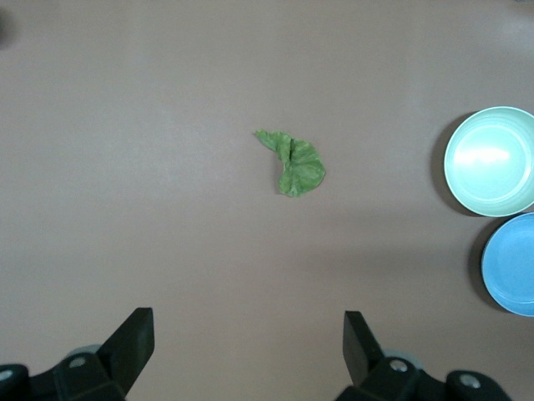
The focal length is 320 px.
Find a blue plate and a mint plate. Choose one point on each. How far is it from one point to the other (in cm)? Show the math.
Blue plate: pixel (512, 262), depth ≈ 60.4 cm
Mint plate: pixel (492, 161), depth ≈ 58.7 cm
Offset across the image ≈ 19.4 cm
Depth offset = 60.4 − 58.7 = 1.7 cm
Straight-line distance = √(offset across the image² + depth offset²) = √(19.4² + 1.7²) = 19.5 cm
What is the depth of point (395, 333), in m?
0.62
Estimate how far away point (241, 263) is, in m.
0.62
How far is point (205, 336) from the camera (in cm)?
63.0
